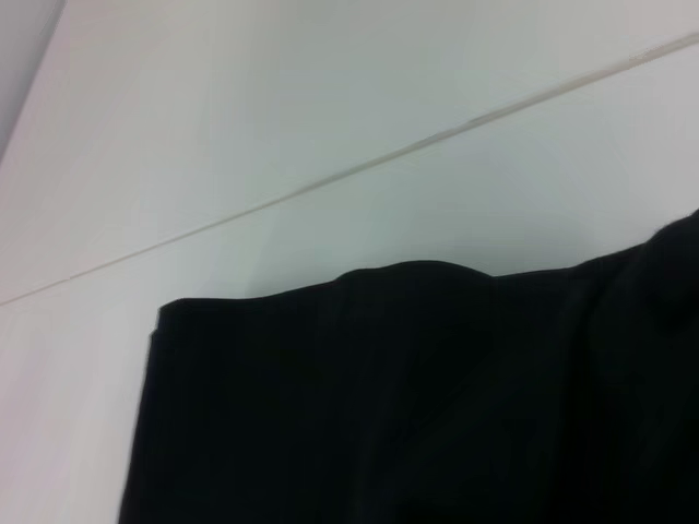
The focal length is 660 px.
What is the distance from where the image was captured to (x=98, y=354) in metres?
0.44

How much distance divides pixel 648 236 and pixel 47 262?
487mm

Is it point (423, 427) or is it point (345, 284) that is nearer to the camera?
point (423, 427)

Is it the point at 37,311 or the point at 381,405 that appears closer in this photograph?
the point at 381,405

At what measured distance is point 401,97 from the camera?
362 millimetres

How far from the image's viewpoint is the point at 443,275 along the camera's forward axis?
236 millimetres

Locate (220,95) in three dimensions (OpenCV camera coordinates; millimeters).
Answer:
(-103, -127, 500)

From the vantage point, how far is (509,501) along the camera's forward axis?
0.17m

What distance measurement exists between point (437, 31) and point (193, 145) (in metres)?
0.21

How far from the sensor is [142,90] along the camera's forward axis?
0.60m

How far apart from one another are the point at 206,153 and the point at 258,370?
24.1cm

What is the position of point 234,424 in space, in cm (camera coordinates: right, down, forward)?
(-5.0, 6.5, 27.0)

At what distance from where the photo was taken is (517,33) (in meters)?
0.33

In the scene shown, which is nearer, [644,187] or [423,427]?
[423,427]

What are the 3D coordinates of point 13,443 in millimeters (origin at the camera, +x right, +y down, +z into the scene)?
(-238, 125, 463)

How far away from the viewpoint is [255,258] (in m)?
0.38

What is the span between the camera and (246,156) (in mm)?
438

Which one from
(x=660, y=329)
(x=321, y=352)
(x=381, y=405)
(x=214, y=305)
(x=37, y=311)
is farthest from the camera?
(x=37, y=311)

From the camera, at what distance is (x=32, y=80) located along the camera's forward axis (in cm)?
85.6

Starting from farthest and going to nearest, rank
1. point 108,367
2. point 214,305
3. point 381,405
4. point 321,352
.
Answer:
point 108,367
point 214,305
point 321,352
point 381,405

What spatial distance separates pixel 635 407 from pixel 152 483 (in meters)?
0.20

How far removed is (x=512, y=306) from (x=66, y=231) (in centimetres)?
46.2

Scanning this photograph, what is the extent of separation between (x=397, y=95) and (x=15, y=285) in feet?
1.32
